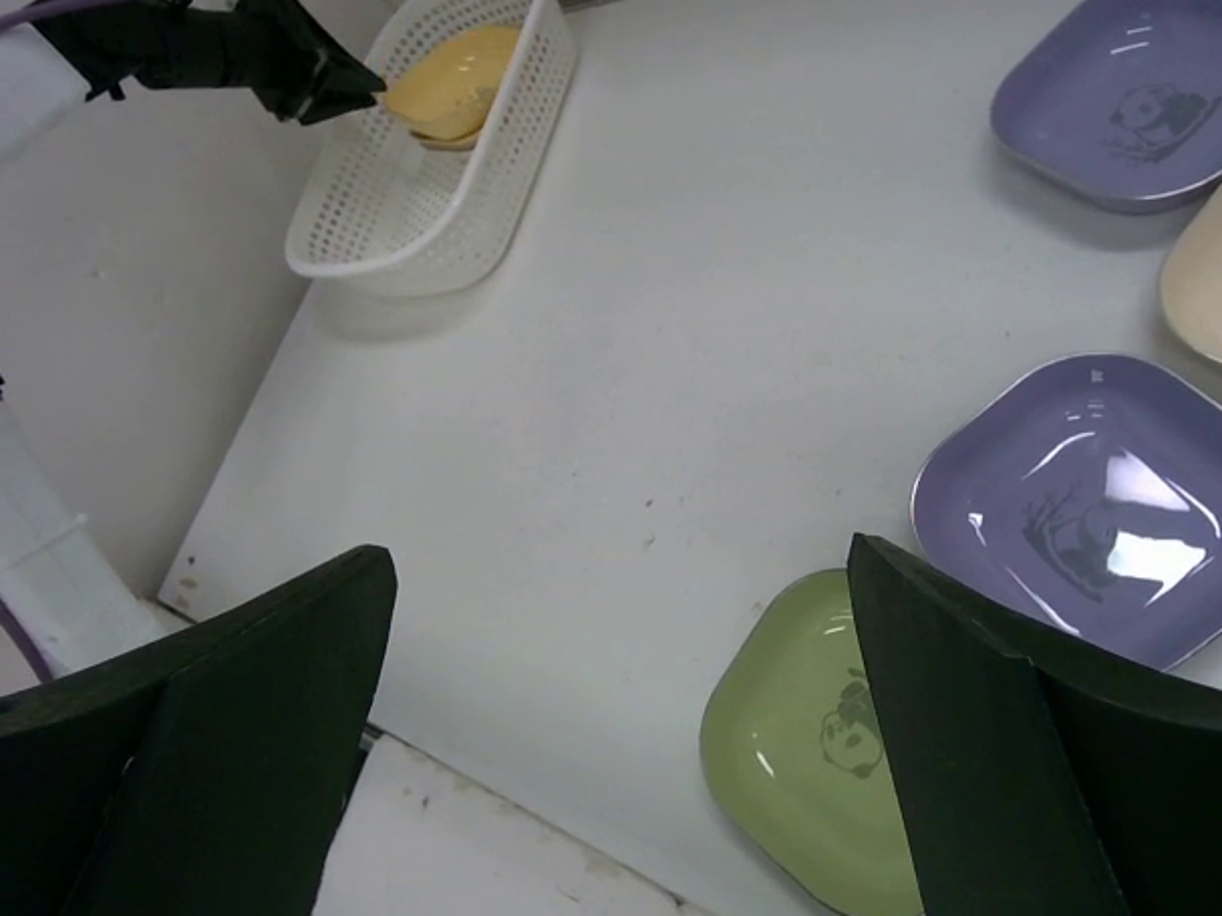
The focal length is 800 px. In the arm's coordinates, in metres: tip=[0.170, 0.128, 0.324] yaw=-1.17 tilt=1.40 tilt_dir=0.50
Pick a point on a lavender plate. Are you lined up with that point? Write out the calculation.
Lavender plate: at (1098, 512)
Where the gripper would land if lowered vertically: (953, 757)
Error right in the image: about 0.089 m
Error up in the image: about 0.106 m
Image right, in the arm's axes = (cos(yaw), sin(yaw)) = (cos(-1.17), sin(-1.17)) = (0.390, -0.921)
Image up, in the arm's axes = (-sin(yaw), cos(yaw)) = (0.921, 0.390)
Move = error right * image right + error up * image up = 0.089 * (0.390, -0.921) + 0.106 * (0.921, 0.390) = (0.132, -0.041) m
Target = tip + move = (0.170, 0.128) + (0.132, -0.041) = (0.302, 0.087) m
Length of the move = sqrt(0.132^2 + (-0.041)^2) = 0.138 m
Lined up (within 0.02 m)? 0.138 >= 0.02, so no
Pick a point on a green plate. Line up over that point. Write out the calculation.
Green plate: at (826, 739)
Where the gripper would land if lowered vertically: (953, 757)
Error right in the image: about -0.061 m
Error up in the image: about 0.013 m
Image right, in the arm's axes = (cos(yaw), sin(yaw)) = (cos(-1.17), sin(-1.17)) = (0.390, -0.921)
Image up, in the arm's axes = (-sin(yaw), cos(yaw)) = (0.921, 0.390)
Move = error right * image right + error up * image up = -0.061 * (0.390, -0.921) + 0.013 * (0.921, 0.390) = (-0.012, 0.061) m
Target = tip + move = (0.170, 0.128) + (-0.012, 0.061) = (0.158, 0.189) m
Length of the move = sqrt((-0.012)^2 + 0.061^2) = 0.062 m
Already lined up (within 0.02 m)? 0.062 >= 0.02, so no
